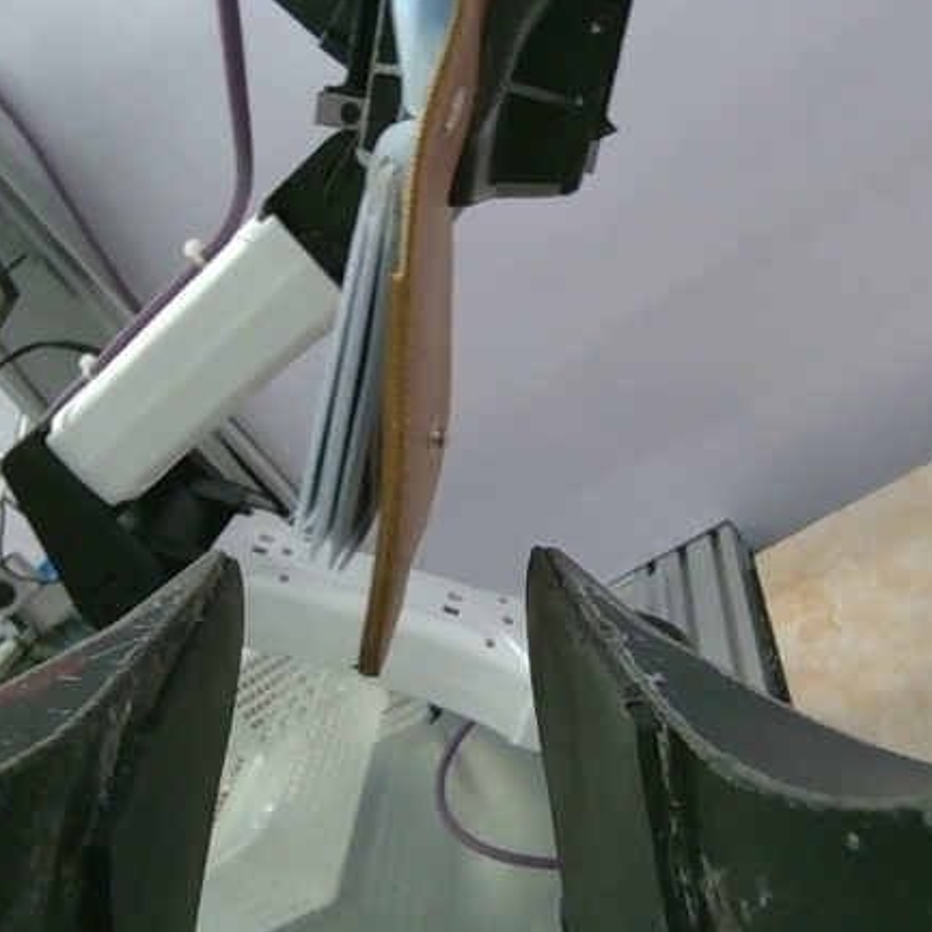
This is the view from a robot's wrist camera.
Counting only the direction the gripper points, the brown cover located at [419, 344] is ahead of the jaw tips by 1.6 centimetres.
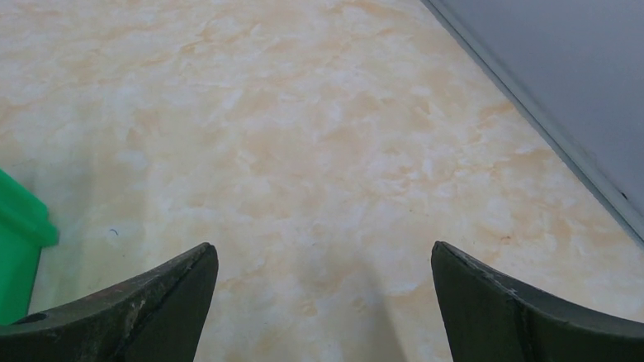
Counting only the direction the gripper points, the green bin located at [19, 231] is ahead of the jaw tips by 2.9 centimetres.
